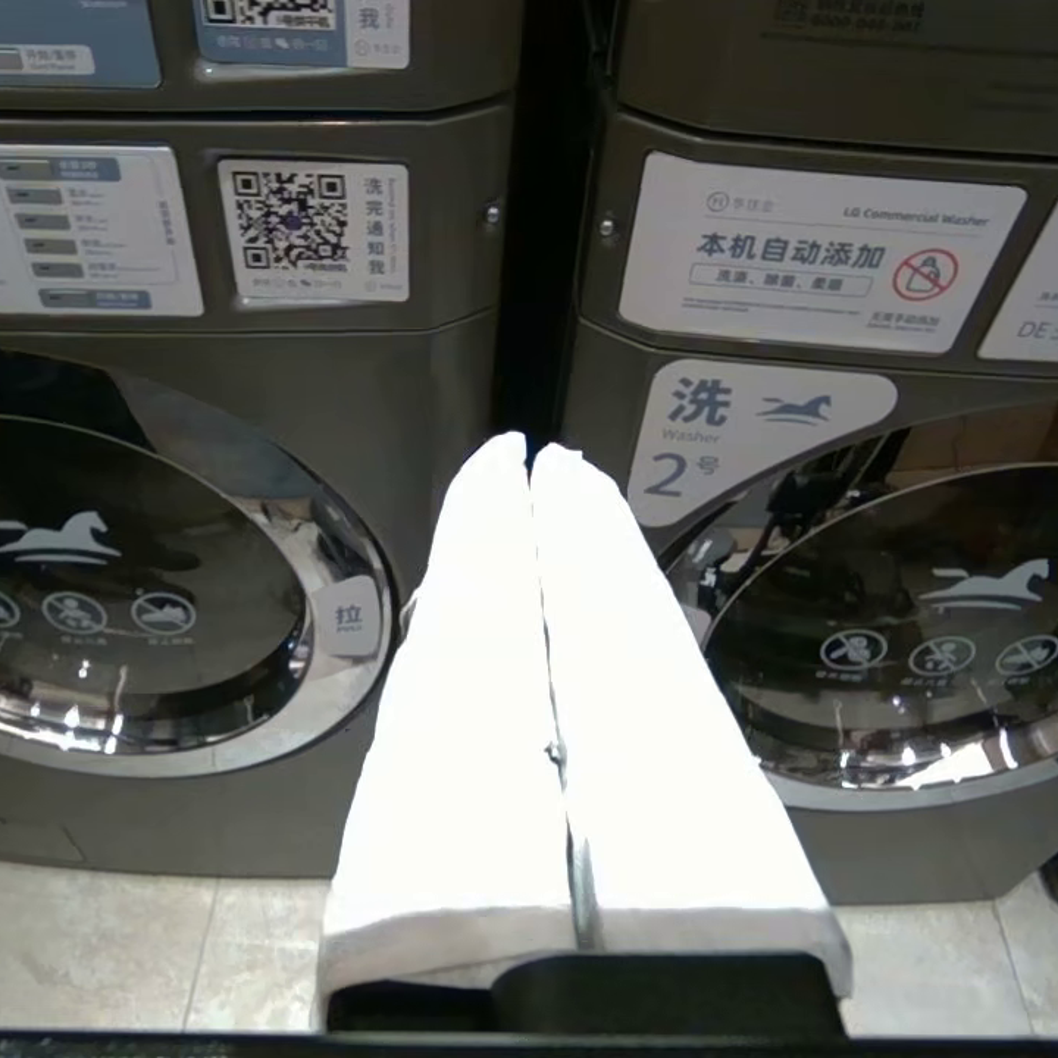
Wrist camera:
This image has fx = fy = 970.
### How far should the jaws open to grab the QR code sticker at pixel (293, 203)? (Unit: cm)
My estimate is 6.2 cm.

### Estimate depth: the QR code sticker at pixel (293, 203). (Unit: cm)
Estimated at 52.1 cm.

